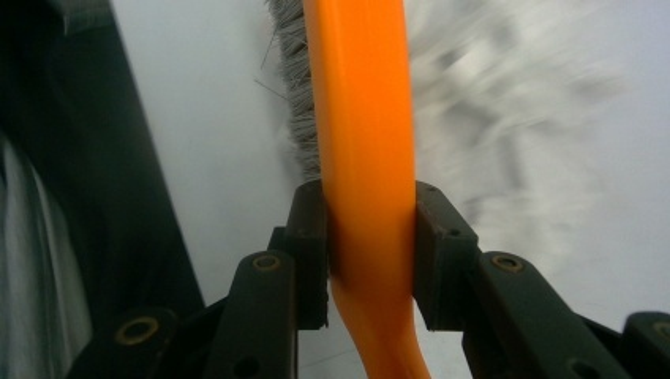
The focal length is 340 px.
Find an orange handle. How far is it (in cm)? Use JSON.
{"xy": [356, 40], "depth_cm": 7.8}
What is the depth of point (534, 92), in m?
0.183
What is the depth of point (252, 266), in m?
0.070
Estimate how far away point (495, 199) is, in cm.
18.0
